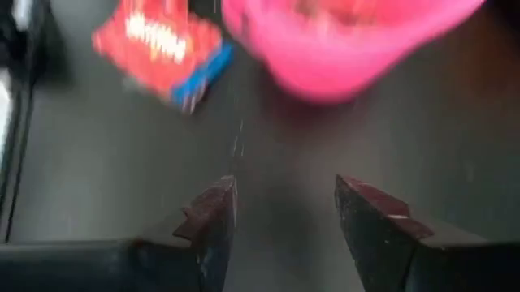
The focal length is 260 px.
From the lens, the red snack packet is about 225 mm away.
